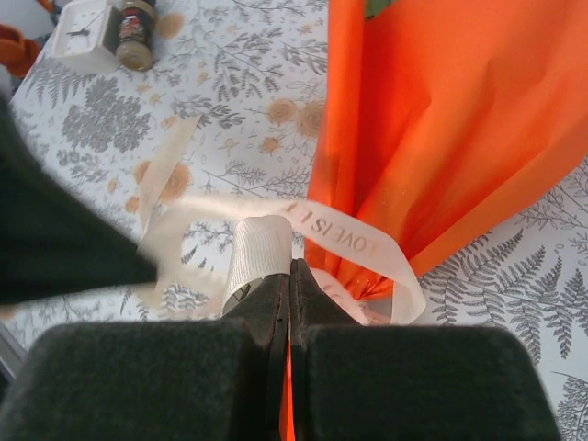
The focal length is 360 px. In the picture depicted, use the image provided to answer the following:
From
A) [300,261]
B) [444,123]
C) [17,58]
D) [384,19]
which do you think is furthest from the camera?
[17,58]

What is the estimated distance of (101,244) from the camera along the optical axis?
0.18 meters

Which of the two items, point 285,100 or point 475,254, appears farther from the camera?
point 285,100

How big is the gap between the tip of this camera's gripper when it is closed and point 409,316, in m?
0.12

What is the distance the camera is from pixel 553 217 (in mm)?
265

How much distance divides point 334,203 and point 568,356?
189 mm

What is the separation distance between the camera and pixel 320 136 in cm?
28.5

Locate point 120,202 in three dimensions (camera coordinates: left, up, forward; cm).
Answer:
(20.4, 1.9, 41.8)

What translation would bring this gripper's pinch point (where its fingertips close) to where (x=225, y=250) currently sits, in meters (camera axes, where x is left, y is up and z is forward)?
(0.067, -0.011, 0.205)

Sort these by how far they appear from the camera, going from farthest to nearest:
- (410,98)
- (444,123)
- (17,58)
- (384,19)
(17,58)
(384,19)
(410,98)
(444,123)

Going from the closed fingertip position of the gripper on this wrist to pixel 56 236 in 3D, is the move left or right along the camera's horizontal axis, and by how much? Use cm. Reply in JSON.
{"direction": "left", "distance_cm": 11.1}

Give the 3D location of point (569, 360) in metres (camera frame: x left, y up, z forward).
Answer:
(-0.184, -0.095, 0.241)

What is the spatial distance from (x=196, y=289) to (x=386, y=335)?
0.34m

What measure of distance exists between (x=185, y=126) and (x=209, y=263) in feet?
0.54

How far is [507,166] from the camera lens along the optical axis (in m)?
0.22

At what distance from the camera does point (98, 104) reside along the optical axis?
0.48 m

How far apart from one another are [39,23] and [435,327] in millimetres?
787

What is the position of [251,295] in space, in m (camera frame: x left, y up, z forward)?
(0.012, -0.021, 0.101)

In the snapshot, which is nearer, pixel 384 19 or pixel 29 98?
pixel 384 19

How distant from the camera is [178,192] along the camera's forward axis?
39.2 cm

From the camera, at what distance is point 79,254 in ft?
0.57

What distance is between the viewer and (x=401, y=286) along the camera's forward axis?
0.22 meters

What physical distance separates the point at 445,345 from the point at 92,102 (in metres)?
0.56

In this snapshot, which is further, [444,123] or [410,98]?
[410,98]

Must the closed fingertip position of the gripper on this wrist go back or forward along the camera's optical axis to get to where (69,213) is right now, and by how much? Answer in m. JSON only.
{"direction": "forward", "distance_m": 0.021}

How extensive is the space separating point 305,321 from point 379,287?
0.18 metres

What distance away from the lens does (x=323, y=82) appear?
36.3 centimetres
